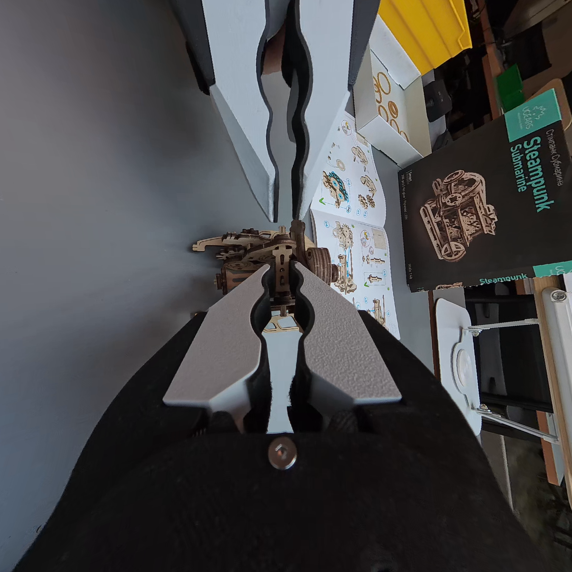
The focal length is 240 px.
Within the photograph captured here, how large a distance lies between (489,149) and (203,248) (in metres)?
0.358

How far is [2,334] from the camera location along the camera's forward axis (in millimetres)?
108

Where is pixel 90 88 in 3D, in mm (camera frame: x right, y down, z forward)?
(-116, -117, 142)

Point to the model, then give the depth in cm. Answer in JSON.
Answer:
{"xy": [241, 244], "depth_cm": 15.7}

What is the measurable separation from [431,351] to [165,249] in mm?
390

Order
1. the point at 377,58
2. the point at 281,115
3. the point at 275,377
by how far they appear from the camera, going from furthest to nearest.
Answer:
1. the point at 377,58
2. the point at 281,115
3. the point at 275,377

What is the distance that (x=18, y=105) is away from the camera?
0.122 meters

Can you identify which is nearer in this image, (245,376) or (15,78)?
(245,376)

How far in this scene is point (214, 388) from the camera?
0.067 m

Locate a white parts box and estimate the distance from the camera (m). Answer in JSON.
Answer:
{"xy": [390, 102], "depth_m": 0.405}

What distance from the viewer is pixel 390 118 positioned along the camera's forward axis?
1.308ft

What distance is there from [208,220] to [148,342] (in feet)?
0.302

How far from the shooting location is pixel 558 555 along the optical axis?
316.0cm

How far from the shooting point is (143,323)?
14.2cm

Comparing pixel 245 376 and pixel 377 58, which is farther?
pixel 377 58

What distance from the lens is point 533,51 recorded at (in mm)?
2182

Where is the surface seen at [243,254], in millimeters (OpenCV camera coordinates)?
(-28, -20, 155)

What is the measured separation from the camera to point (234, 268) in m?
0.165

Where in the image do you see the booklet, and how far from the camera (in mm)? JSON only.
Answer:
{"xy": [349, 216], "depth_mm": 285}
